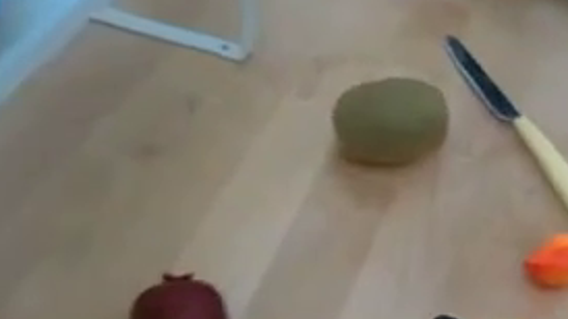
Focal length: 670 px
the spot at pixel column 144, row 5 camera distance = 54.7 centimeters
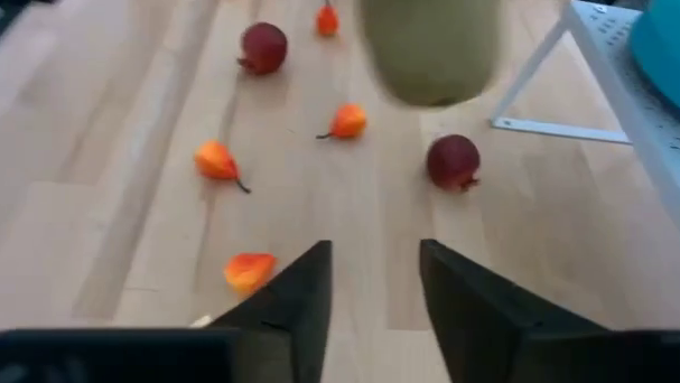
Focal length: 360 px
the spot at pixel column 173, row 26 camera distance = 40.1 centimeters
